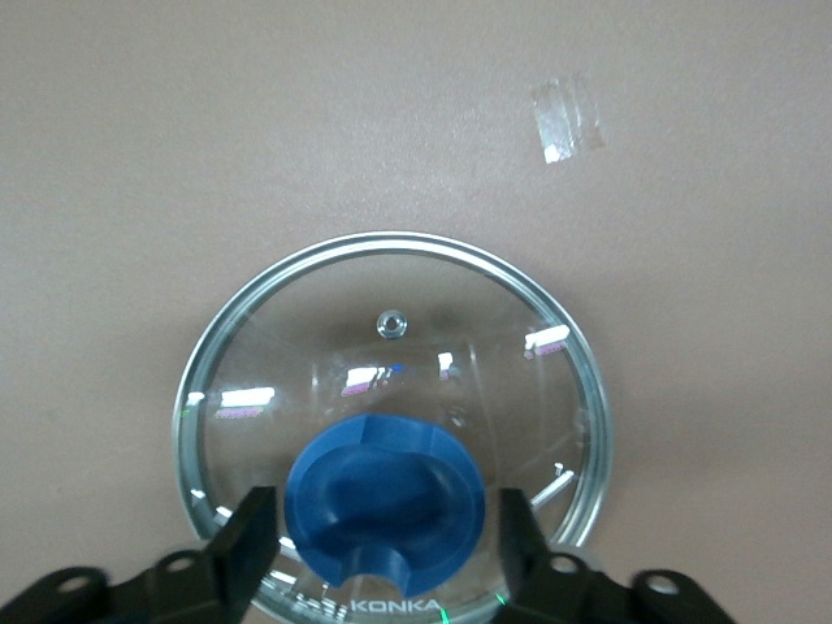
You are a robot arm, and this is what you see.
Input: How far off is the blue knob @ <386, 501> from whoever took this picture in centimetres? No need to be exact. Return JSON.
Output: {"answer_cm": 16}
